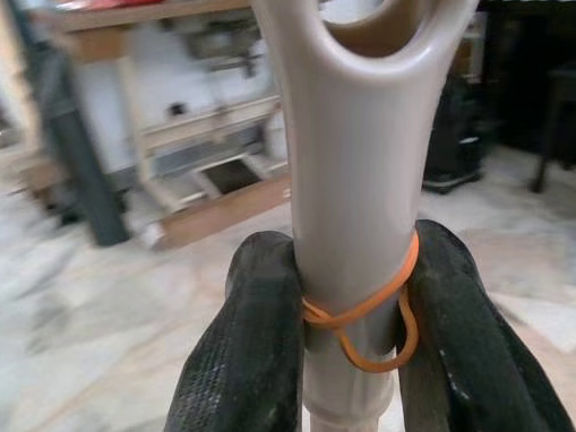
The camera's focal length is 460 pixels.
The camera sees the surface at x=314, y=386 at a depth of nine centimetres.
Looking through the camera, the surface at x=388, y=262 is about seven centimetres away.
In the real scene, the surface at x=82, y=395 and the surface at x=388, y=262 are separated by one hundred sixteen centimetres, point to point.
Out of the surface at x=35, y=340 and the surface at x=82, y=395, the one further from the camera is the surface at x=35, y=340.
